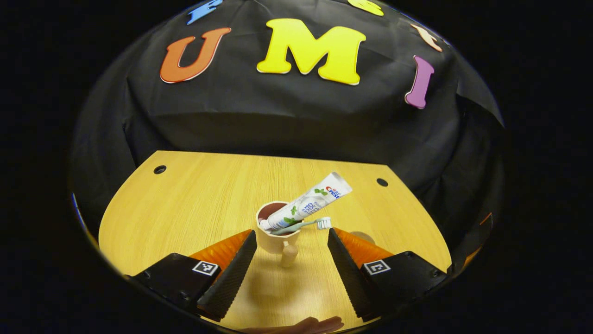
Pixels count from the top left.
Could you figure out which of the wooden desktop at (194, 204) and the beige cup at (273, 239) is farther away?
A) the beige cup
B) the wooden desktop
B) the wooden desktop
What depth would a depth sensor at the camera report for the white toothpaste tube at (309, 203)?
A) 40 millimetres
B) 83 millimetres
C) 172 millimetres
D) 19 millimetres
C) 172 millimetres
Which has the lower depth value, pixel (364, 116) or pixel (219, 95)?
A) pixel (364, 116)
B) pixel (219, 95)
B) pixel (219, 95)
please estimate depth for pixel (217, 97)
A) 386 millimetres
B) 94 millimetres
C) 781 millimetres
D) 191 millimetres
A) 386 millimetres
